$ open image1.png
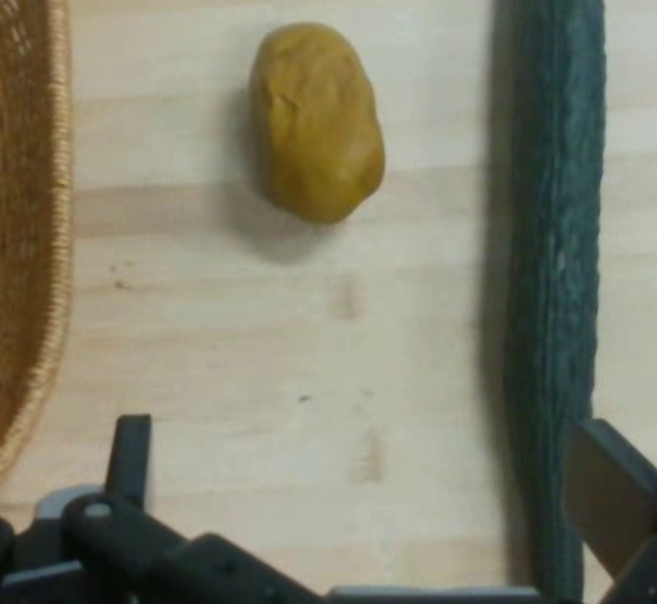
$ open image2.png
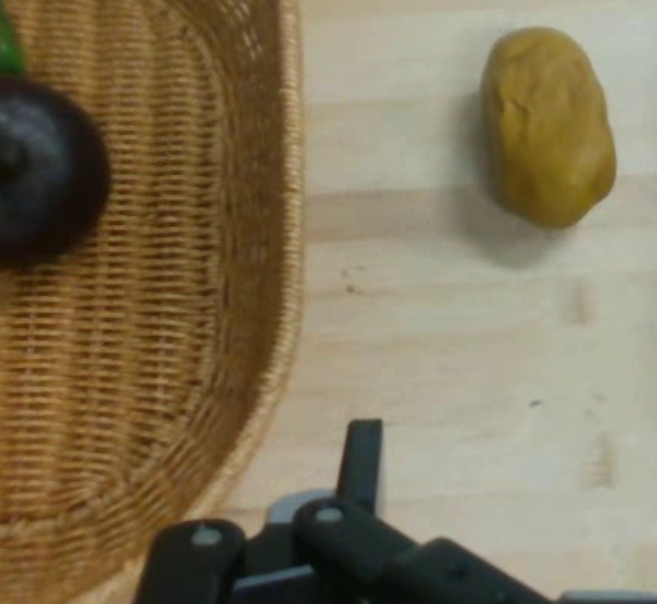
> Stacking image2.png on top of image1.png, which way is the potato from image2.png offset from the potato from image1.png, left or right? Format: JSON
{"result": "right"}
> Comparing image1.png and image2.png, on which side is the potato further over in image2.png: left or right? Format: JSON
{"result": "right"}
